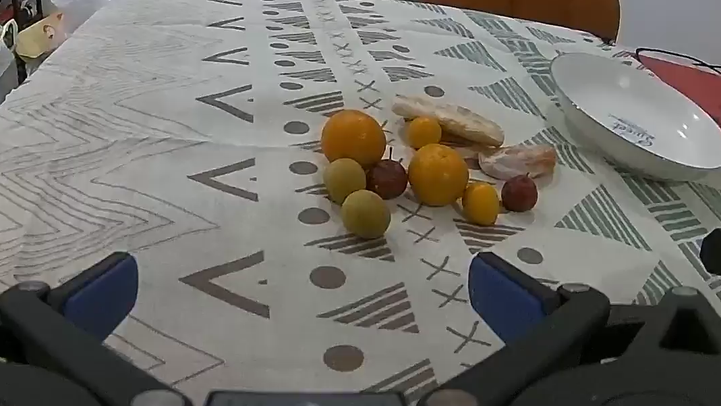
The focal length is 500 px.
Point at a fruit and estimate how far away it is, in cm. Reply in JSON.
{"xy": [436, 171], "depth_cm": 29.4}
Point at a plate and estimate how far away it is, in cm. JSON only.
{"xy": [638, 120], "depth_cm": 43.4}
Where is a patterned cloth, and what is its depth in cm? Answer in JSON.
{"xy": [166, 135], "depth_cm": 33.3}
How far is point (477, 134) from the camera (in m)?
0.349
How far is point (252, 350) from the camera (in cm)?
20.7
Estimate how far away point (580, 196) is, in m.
0.325
